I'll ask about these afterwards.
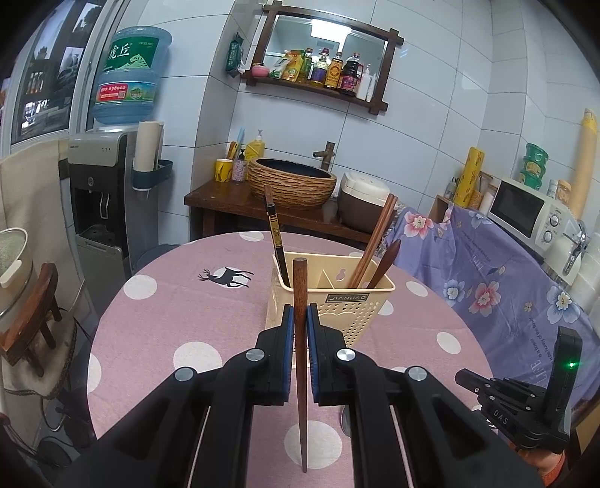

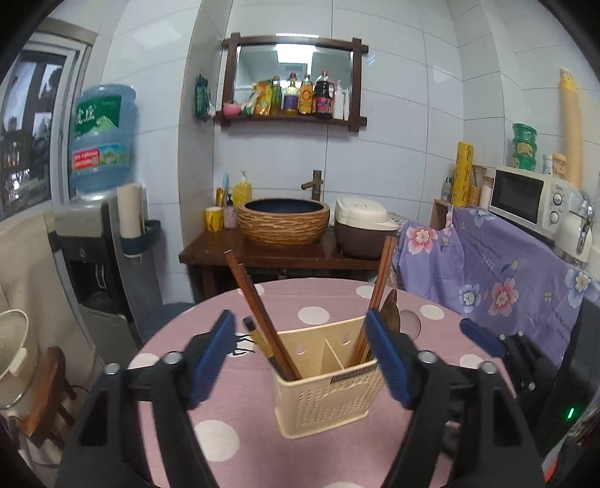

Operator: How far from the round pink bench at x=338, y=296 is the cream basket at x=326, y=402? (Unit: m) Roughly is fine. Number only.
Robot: 0.39
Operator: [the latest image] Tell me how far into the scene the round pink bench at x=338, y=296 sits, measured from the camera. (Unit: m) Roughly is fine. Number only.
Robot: 0.60
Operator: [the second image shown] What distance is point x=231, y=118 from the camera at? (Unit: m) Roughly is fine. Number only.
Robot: 0.96
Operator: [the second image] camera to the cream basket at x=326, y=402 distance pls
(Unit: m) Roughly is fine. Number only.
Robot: 0.21
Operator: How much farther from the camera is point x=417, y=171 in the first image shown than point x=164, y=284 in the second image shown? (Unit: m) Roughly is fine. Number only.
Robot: 0.28
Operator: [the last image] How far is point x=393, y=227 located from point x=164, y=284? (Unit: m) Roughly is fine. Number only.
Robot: 0.99
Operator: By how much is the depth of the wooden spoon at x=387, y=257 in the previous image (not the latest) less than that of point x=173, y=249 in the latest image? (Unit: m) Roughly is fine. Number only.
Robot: 0.58
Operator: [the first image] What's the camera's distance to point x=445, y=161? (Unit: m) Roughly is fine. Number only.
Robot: 1.15
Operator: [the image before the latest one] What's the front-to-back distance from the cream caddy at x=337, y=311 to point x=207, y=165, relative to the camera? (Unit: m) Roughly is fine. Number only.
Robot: 0.70
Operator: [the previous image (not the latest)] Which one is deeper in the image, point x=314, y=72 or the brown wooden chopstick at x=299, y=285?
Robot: point x=314, y=72
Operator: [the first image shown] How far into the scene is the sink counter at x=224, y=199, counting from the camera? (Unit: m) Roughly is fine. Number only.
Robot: 0.85
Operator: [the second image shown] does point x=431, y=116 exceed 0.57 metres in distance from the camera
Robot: yes
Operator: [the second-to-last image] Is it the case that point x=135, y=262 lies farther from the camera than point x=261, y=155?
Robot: no
